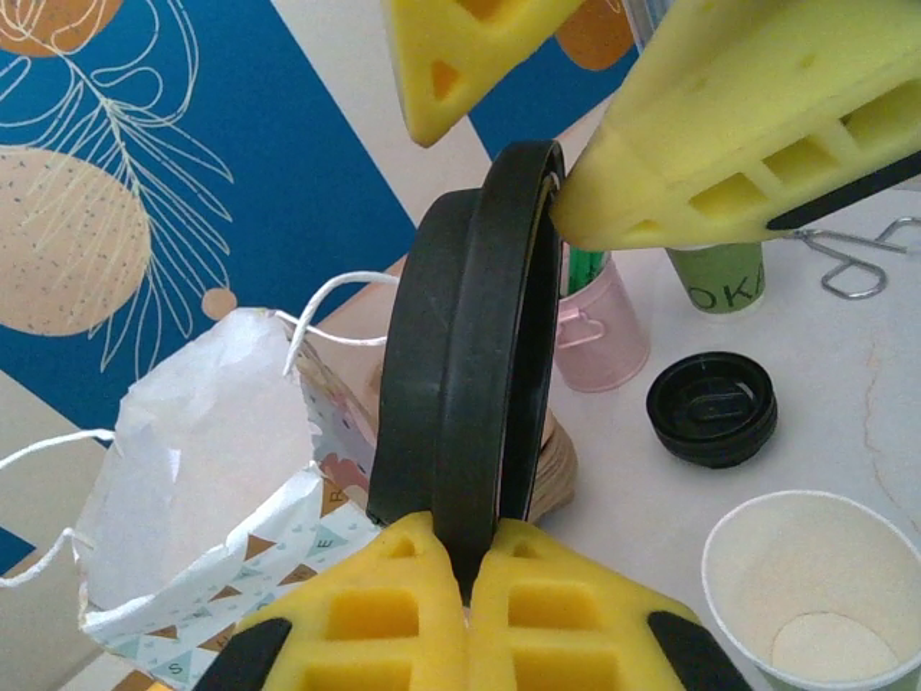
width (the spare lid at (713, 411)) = 8.7 centimeters
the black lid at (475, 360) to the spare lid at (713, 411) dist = 40.7 centimeters
